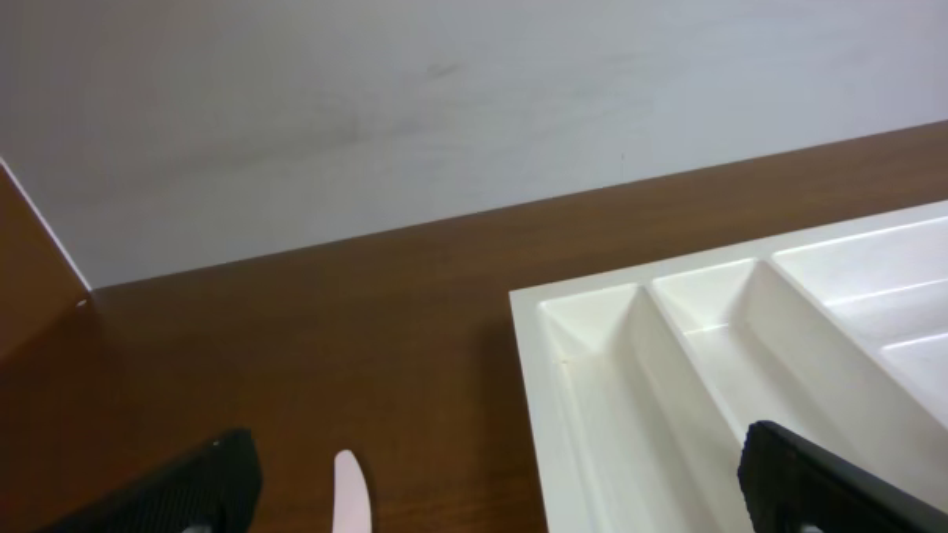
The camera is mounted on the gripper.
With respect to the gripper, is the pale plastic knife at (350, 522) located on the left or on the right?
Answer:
Left.
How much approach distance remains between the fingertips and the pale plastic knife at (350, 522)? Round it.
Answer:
5 in.
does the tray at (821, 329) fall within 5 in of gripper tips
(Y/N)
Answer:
N.
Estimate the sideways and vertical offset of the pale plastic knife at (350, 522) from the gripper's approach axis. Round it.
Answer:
Left 3 in, then down 7 in.
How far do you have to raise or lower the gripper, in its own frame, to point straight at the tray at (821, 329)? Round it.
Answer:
Down 3 in.
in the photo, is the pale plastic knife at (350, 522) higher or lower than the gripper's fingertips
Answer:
Lower.
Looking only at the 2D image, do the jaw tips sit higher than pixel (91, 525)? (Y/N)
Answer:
Y.
